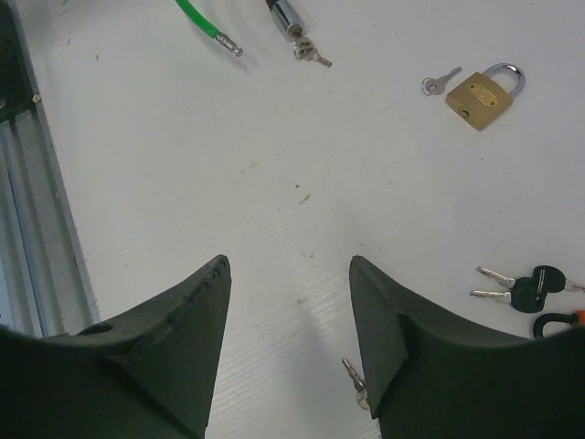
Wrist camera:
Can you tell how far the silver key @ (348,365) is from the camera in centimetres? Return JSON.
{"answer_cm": 30.2}

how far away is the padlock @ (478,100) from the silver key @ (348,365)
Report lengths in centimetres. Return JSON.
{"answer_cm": 27.4}

